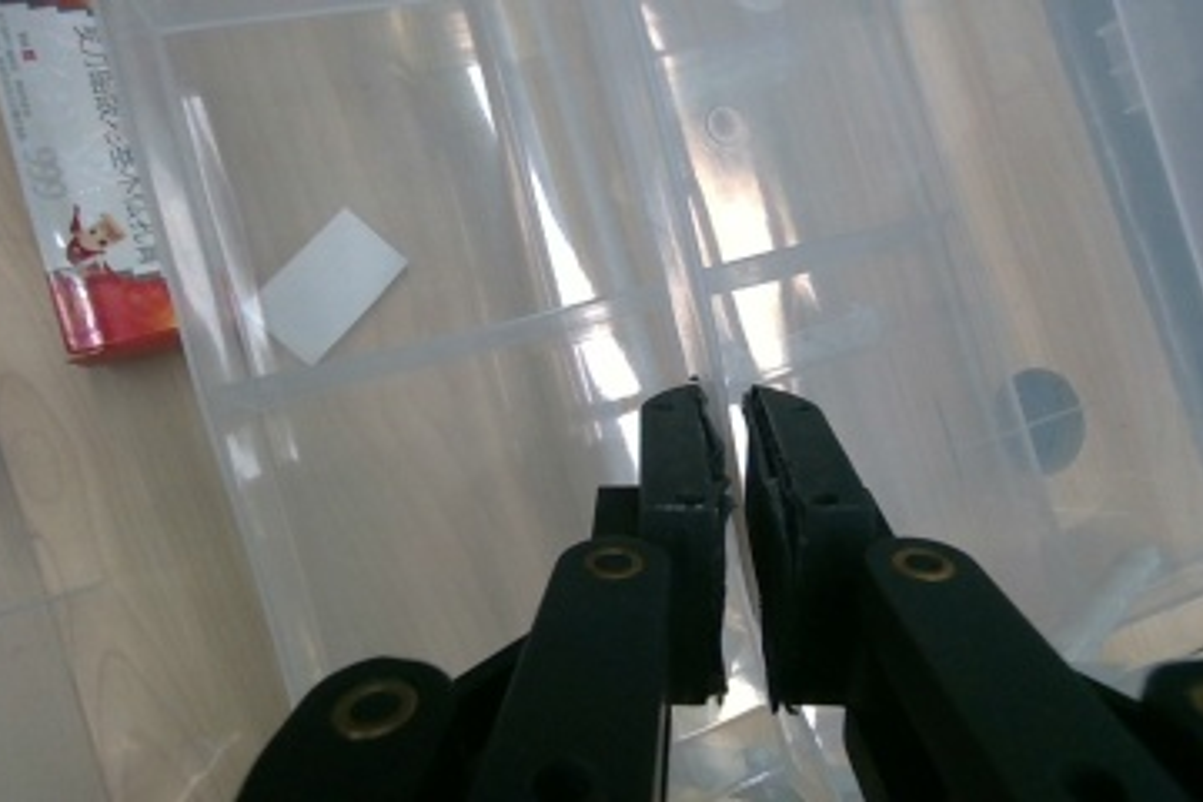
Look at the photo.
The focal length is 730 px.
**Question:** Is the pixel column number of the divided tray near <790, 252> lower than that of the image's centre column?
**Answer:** No.

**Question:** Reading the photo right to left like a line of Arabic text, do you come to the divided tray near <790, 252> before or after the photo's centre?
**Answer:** Before.

